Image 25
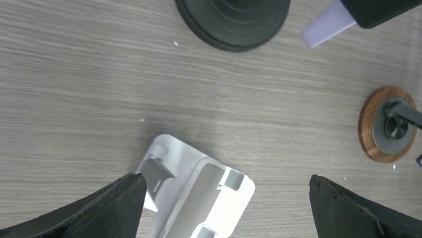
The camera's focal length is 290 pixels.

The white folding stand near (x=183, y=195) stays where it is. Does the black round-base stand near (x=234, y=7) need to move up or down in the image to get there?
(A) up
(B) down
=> B
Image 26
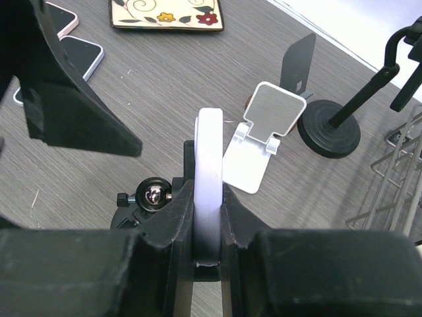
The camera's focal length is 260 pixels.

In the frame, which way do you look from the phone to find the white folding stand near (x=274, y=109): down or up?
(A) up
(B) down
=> B
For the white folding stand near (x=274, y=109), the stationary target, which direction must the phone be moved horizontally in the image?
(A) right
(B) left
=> A
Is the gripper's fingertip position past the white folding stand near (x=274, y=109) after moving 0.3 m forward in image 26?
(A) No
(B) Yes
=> B
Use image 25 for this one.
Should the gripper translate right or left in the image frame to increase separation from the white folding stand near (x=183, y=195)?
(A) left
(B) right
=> B
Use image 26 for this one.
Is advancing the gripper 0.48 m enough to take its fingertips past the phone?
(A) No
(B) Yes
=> B
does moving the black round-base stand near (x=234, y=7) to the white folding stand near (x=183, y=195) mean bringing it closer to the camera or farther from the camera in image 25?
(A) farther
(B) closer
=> B
